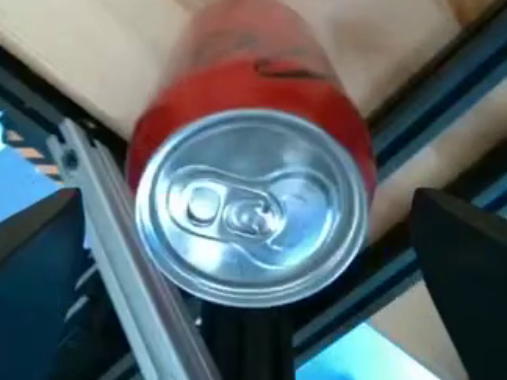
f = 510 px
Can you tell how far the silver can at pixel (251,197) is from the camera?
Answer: 121 mm.
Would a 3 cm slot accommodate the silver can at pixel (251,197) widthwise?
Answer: no
